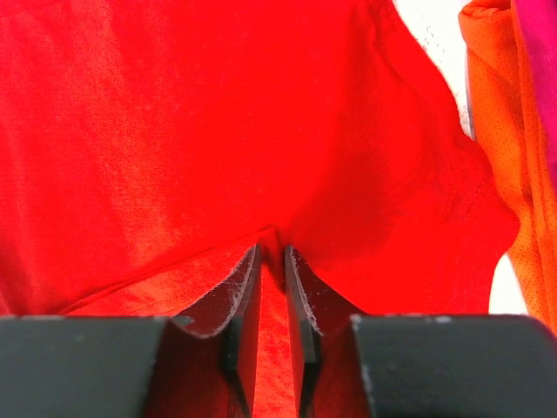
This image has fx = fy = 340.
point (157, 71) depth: 144 millimeters
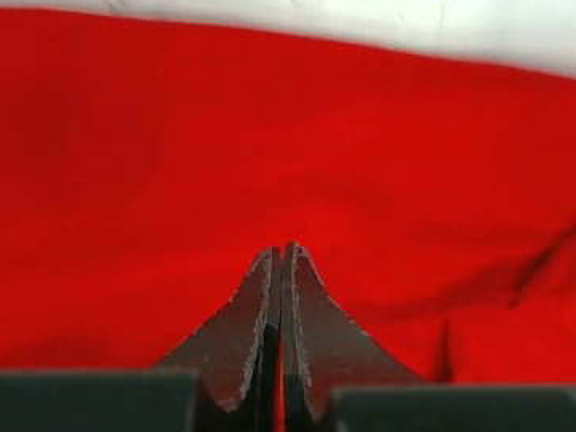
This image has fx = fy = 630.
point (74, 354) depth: 196 millimeters
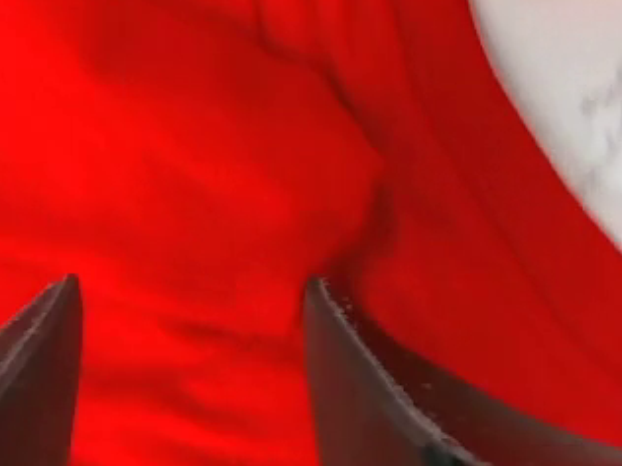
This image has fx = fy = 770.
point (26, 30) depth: 224 millimeters
